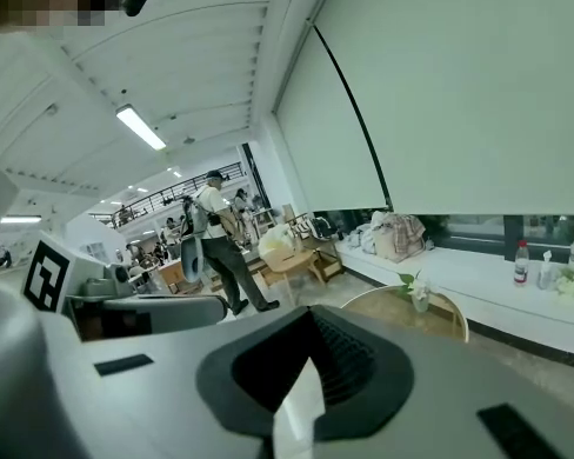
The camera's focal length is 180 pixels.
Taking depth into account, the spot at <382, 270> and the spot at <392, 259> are 237 mm apart.
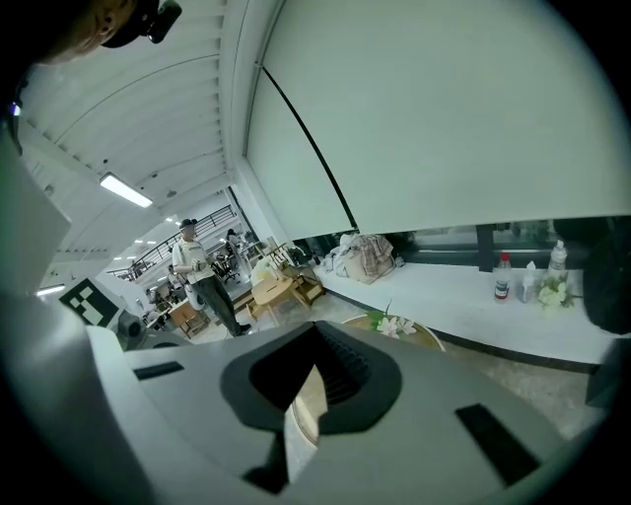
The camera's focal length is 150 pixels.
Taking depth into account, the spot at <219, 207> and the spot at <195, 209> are 782 mm apart.
